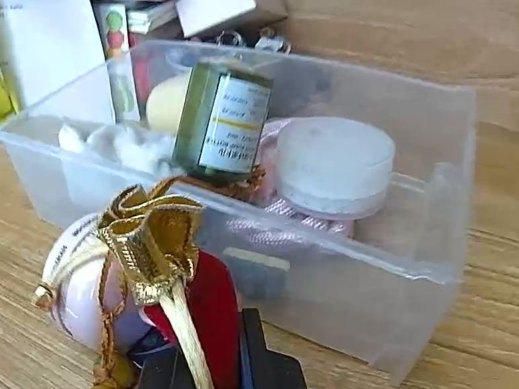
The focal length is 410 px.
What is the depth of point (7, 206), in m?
0.293
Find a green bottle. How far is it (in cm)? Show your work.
Pixel: (225, 121)
Opposite edges: (180, 114), (261, 132)
Size in the image = sqrt((261 - 180)^2 + (132 - 114)^2) = 83 px
Real size ≈ 4.0 cm
Depth = focal length * real size / size in the image = 410 * 4.0 / 83 = 19.8 cm
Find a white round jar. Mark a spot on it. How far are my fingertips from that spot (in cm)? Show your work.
Where the fingertips would meet: at (218, 333), depth ≈ 12.9 cm
White round jar: at (334, 165), depth ≈ 20.1 cm
Forward = object depth - fingertip depth = 20.1 - 12.9 = 7.2 cm
Right of the fingertips ≈ 5.9 cm
Down from the fingertips ≈ -6.4 cm
Straight-line distance = sqrt(forward^2 + right^2 + down^2) = sqrt(7.2^2 + 5.9^2 + (-6.4)^2) = 11.3 cm
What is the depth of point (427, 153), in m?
0.252
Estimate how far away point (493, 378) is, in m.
0.158
